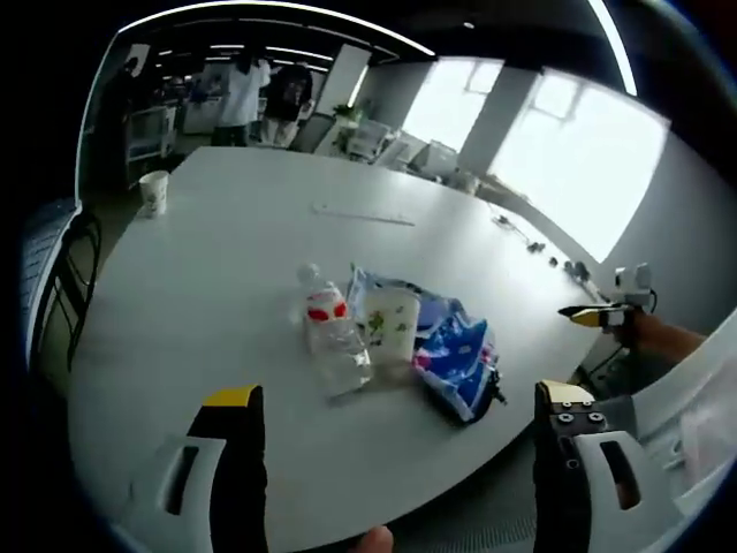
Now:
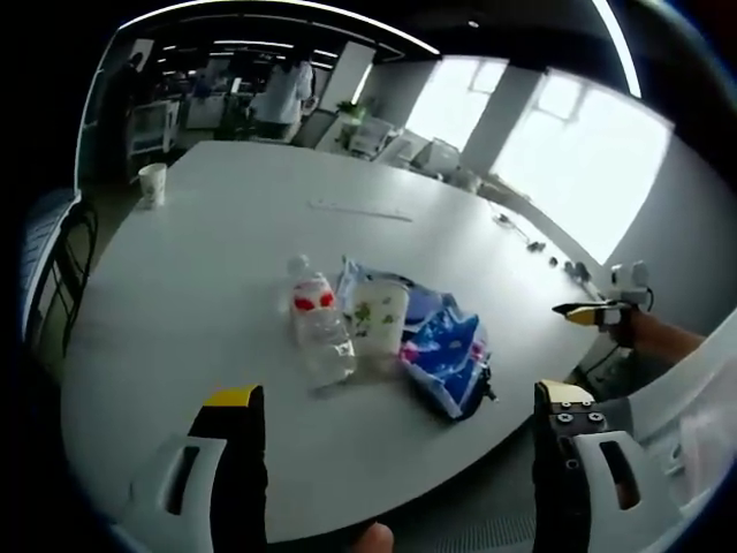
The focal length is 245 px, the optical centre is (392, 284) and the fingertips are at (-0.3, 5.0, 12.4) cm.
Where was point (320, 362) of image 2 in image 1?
[334, 370]
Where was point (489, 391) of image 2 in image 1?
[498, 393]
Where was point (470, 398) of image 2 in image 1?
[480, 400]
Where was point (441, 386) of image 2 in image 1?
[454, 391]
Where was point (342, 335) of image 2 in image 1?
[357, 345]
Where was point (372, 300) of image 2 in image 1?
[385, 309]
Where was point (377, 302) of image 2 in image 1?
[390, 311]
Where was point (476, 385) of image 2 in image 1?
[485, 388]
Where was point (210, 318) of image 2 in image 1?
[220, 329]
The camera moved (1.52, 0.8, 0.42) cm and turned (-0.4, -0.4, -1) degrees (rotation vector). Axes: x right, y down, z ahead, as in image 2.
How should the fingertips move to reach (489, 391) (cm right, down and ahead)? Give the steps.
In image 1: (498, 393)
Lens distortion: too large to triangulate
Depth: about 29.9 cm
Right of the camera: about 13.6 cm
Down from the camera: about 14.9 cm
From the fingertips = (right, down, depth) - fingertips = (13.6, 14.9, 29.9) - (-0.3, 5.0, 12.4) = (13.9, 9.9, 17.5) cm
If I closed now, would that point be between the fingertips? no
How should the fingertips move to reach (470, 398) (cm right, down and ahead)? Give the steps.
In image 1: (480, 400)
Lens distortion: too large to triangulate
Depth: about 28.2 cm
Right of the camera: about 10.2 cm
Down from the camera: about 14.7 cm
From the fingertips = (right, down, depth) - fingertips = (10.2, 14.7, 28.2) - (-0.3, 5.0, 12.4) = (10.5, 9.7, 15.8) cm
If I closed now, would that point be between the fingertips? no
